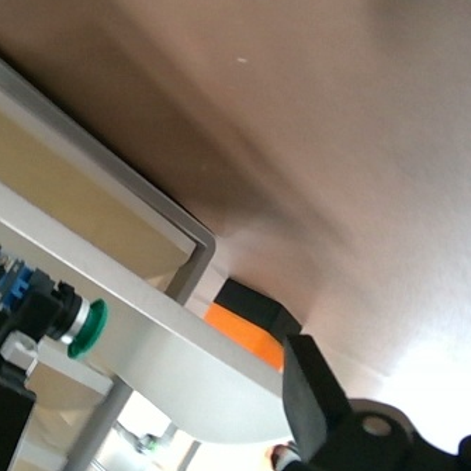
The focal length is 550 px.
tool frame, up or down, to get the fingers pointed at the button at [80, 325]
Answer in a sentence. For pointing at the button at [80, 325], the required vertical shift in gripper coordinates is down.
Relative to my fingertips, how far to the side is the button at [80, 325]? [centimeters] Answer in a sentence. The left-right offset of the button at [80, 325] with respect to the end effector is 2.8 cm to the left.
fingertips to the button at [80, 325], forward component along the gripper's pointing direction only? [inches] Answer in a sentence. In the pointing direction, the distance still to close between the jaws and the button at [80, 325] is 4.2 in.
